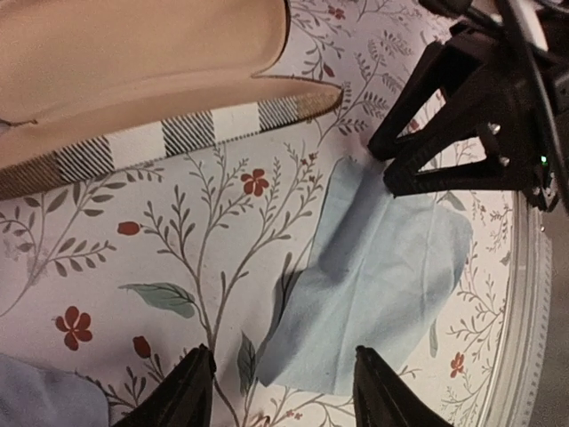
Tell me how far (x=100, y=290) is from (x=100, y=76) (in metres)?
0.094

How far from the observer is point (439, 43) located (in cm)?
14.1

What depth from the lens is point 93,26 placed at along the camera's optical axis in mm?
103

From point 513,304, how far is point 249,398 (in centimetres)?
25.3

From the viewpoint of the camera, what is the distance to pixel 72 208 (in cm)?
10.7

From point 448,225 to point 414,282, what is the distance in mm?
58

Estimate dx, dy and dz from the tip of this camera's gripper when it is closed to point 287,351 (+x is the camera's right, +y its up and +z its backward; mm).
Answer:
(2, -11, -30)

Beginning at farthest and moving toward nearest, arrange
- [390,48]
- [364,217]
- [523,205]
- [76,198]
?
[523,205] > [390,48] > [364,217] > [76,198]

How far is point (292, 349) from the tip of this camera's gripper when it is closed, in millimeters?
32

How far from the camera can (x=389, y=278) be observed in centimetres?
16.3

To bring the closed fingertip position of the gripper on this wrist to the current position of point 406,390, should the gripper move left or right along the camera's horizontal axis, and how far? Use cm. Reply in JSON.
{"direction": "right", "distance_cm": 3.1}

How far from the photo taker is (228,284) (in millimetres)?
127

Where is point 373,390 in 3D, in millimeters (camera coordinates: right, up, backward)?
(25, -50, -70)

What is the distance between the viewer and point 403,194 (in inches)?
6.01

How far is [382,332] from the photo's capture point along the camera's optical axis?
151 mm

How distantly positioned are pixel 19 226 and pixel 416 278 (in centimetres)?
21.2

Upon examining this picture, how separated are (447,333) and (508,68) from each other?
164 millimetres

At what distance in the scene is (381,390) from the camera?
0.065 meters

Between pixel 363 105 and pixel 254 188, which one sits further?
pixel 363 105

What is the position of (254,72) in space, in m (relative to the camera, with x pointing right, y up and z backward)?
(-0.015, 0.073, -0.151)

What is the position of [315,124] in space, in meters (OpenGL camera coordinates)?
(0.019, 0.049, -0.171)

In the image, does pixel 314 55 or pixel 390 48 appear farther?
pixel 390 48

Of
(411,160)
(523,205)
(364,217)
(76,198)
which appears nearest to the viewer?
(76,198)

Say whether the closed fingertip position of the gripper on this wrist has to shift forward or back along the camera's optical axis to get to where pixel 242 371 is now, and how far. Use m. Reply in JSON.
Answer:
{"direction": "forward", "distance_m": 0.025}

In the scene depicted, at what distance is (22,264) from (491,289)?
0.306 meters

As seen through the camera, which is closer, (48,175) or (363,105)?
(48,175)

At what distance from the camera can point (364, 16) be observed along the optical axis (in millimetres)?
235
